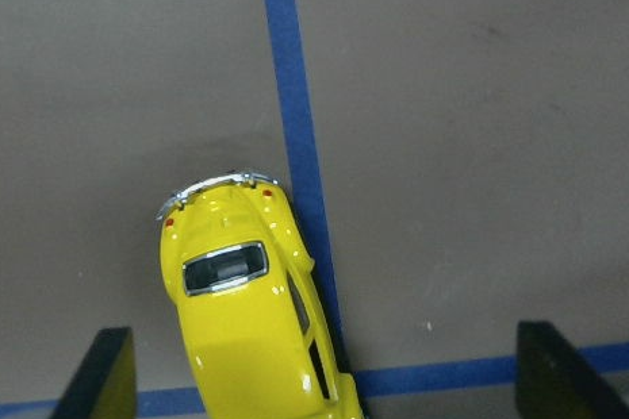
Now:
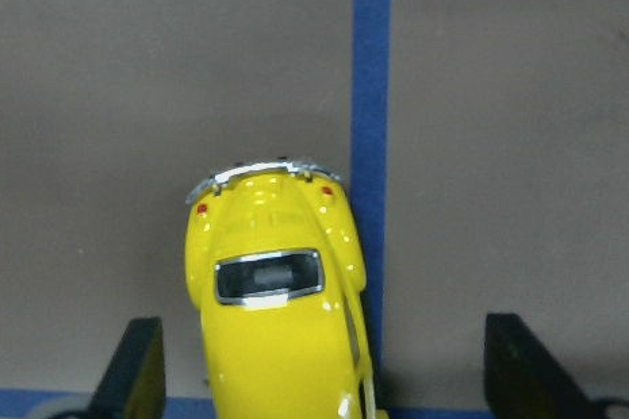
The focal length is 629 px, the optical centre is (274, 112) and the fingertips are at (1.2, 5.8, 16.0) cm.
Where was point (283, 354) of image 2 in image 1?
[243, 331]
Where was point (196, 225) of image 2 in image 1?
[166, 236]
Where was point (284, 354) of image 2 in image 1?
[245, 331]
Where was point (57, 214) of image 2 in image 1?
[57, 245]
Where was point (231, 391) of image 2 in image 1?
[208, 369]
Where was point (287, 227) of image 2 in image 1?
[237, 227]
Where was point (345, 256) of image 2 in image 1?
[289, 244]
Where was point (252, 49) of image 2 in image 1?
[194, 86]
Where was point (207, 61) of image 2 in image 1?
[160, 101]
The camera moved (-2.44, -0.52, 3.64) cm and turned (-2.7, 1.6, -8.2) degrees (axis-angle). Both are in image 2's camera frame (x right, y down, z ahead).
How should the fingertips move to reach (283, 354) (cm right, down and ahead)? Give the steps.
Same point in image 1: (243, 331)
Lens distortion: small
With the camera's turn undone = (243, 331) rotated by (2.7, -1.6, 8.2) degrees = (198, 291)
Parallax in x = 198 - 283 = -85 px
Pixels from centre = 198 - 274 = -76 px
Depth = (focal length * move right - pixels from centre * move ahead) / parallax = (629 * (-2.44) - (-76) * 3.64) / (-85) = (-1534.76 - (-276.64)) / (-85) = -1258.12 / (-85) = 14.8 cm
Right of the camera = (x - centre x) * depth / focal length = (283 - 274) * 14.8 / 629 = 0.2 cm
Down from the camera = (y - centre y) * depth / focal length = (354 - 112) * 14.8 / 629 = 5.7 cm
Offset = (right, down, depth) - fingertips = (0.2, 5.7, 14.8) - (1.2, 5.8, 16.0) = (-1.0, -0.1, -1.2) cm
Would closing now pinch that exact spot? yes
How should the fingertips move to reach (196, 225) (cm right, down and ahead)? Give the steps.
Same point in image 1: (166, 236)
Lens distortion: small
With the camera's turn undone = (166, 236) rotated by (2.7, -1.6, 8.2) degrees = (134, 188)
Parallax in x = 134 - 196 = -62 px
Pixels from centre = 134 - 274 = -140 px
Depth = (focal length * move right - pixels from centre * move ahead) / parallax = (629 * (-2.44) - (-140) * 3.64) / (-62) = (-1534.76 - (-509.6)) / (-62) = -1025.16 / (-62) = 16.5 cm
Right of the camera = (x - centre x) * depth / focal length = (196 - 274) * 16.5 / 629 = -2.0 cm
Down from the camera = (y - centre y) * depth / focal length = (225 - 112) * 16.5 / 629 = 3.0 cm
Offset = (right, down, depth) - fingertips = (-2.0, 3.0, 16.5) - (1.2, 5.8, 16.0) = (-3.2, -2.8, 0.5) cm
Would closing now pinch that exact spot? no
